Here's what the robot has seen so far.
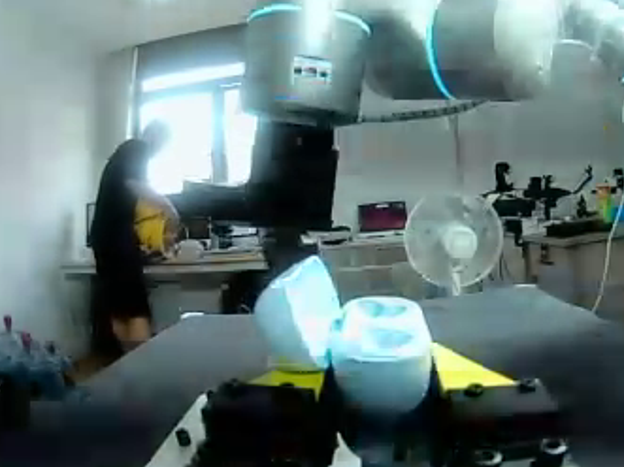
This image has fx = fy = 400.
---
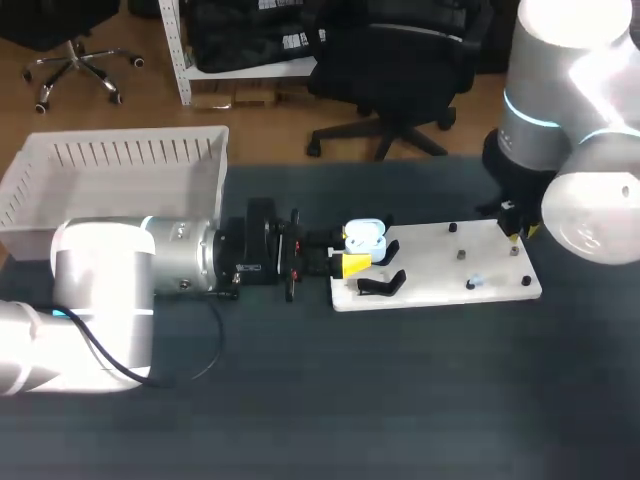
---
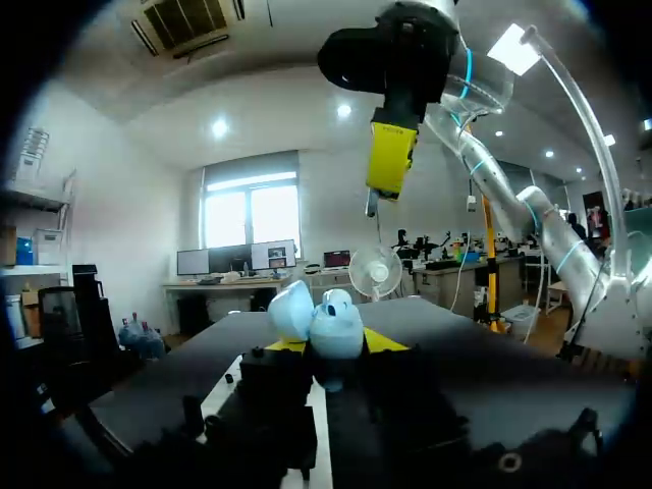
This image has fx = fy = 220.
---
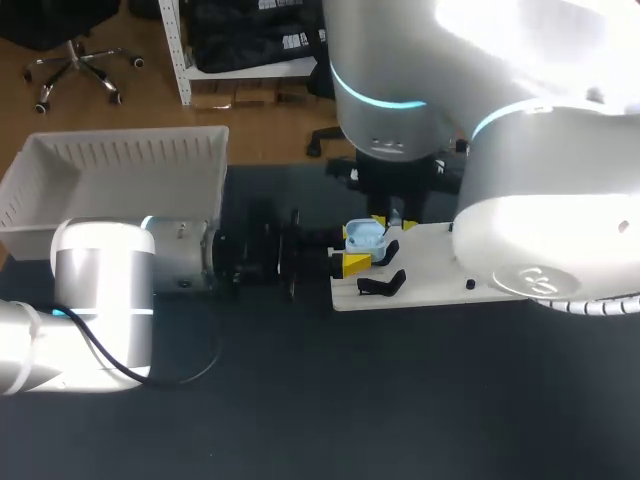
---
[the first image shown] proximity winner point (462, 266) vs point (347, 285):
point (462, 266)
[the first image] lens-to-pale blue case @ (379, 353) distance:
0.3 feet
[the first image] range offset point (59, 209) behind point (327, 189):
7.3 feet
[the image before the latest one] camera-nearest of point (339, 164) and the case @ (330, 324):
the case @ (330, 324)
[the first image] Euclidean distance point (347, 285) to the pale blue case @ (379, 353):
7.3 feet
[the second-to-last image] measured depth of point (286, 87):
5.2 feet
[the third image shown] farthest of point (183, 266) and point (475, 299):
point (183, 266)
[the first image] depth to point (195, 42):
9.5 feet
